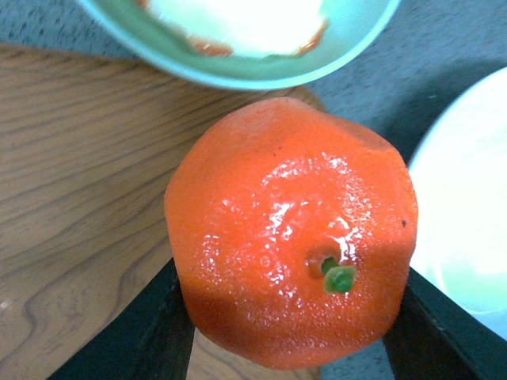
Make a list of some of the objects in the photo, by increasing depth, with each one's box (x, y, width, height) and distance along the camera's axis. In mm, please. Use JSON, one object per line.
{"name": "wooden cutting board", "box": [0, 44, 320, 336], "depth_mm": 127}
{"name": "white plate", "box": [409, 68, 98, 272], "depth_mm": 180}

